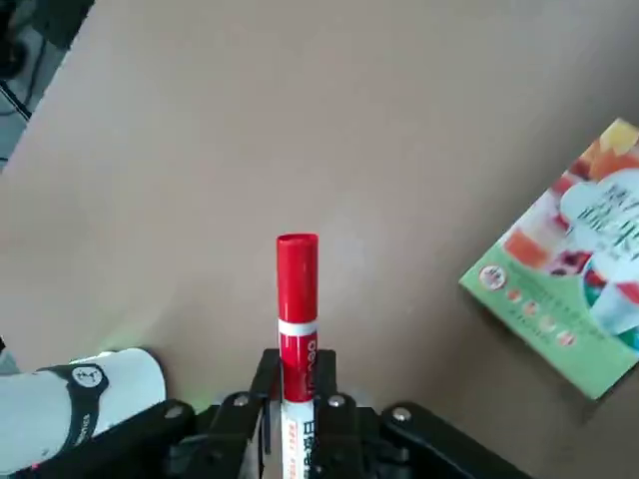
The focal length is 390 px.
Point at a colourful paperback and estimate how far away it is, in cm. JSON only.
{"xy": [557, 278], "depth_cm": 40.7}
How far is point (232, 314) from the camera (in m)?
0.581
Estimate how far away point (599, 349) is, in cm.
37.9
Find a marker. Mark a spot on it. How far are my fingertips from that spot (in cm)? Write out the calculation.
Where the fingertips would meet: at (300, 370), depth: about 15.6 cm
Marker: at (296, 248), depth: about 13.6 cm
Forward = object depth - fingertip depth = 13.6 - 15.6 = -2.0 cm
Right of the fingertips: about -0.1 cm
Down from the fingertips: about -4.9 cm
Distance = sqrt(forward^2 + right^2 + down^2) = sqrt((-2.0)^2 + (-0.1)^2 + (-4.9)^2) = 5.3 cm
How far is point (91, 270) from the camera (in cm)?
72.1
